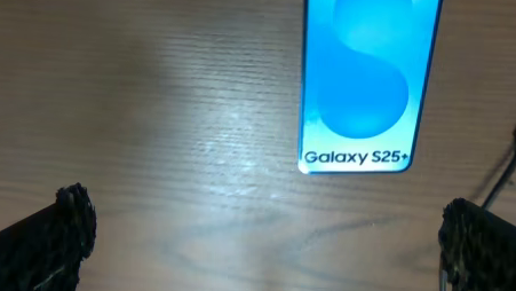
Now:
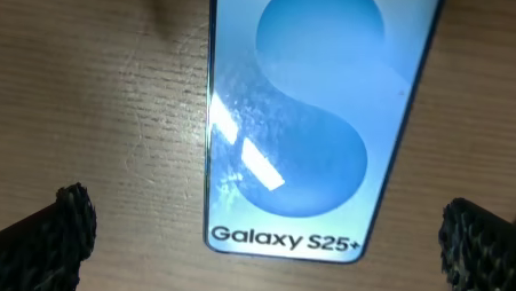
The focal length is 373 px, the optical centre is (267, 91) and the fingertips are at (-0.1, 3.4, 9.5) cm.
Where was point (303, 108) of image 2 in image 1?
[365, 58]
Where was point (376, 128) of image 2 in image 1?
[412, 69]
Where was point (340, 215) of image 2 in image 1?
[392, 134]
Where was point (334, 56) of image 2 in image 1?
[383, 21]
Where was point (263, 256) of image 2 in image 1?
[340, 172]
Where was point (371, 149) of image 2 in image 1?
[409, 83]
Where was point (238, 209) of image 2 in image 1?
[323, 136]
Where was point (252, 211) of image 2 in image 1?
[332, 137]
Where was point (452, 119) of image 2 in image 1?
[461, 59]
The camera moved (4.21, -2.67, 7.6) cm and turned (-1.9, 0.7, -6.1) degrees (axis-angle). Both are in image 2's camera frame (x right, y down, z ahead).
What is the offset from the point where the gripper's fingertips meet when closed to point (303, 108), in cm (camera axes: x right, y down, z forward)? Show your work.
Same point in image 1: (365, 58)
Lens distortion: small
With the camera's turn undone = (365, 58) rotated by (1.9, -0.7, 6.1) degrees = (364, 56)
Shift in x = 364 − 303 = 61 px
Pixels from centre = 364 − 267 = 97 px
Depth = (focal length × move right − pixels from centre × move ahead) / shift = (373 × 4.21 − 97 × 7.6) / 61 = (1570.33 − 737.2) / 61 = 833.13 / 61 = 13.7 cm
Right of the camera = (x − centre x) × depth / focal length = (303 − 267) × 13.7 / 373 = 1.3 cm
Down from the camera = (y − centre y) × depth / focal length = (108 − 91) × 13.7 / 373 = 0.6 cm
Offset = (right, down, depth) − fingertips = (1.3, 0.6, 13.7) − (-0.1, 3.4, 9.5) = (1.4, -2.8, 4.2) cm
Between the fingers? no
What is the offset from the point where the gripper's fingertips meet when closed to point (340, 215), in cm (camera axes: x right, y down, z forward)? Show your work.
Same point in image 1: (392, 134)
Lens distortion: small
With the camera's turn undone = (392, 134) rotated by (1.9, -0.7, 6.1) degrees = (382, 134)
Shift in y = 134 − 215 = -81 px
Pixels from centre = 134 − 91 = 43 px
Depth = (focal length × move down − pixels from centre × move ahead) / shift = (373 × (-2.67) − 43 × 7.6) / (-81) = (-995.91 − 326.8) / (-81) = -1322.71 / (-81) = 16.3 cm
Right of the camera = (x − centre x) × depth / focal length = (340 − 267) × 16.3 / 373 = 3.2 cm
Down from the camera = (y − centre y) × depth / focal length = (215 − 91) × 16.3 / 373 = 5.4 cm
Offset = (right, down, depth) − fingertips = (3.2, 5.4, 16.3) − (-0.1, 3.4, 9.5) = (3.3, 2.0, 6.8) cm
Between the fingers? no
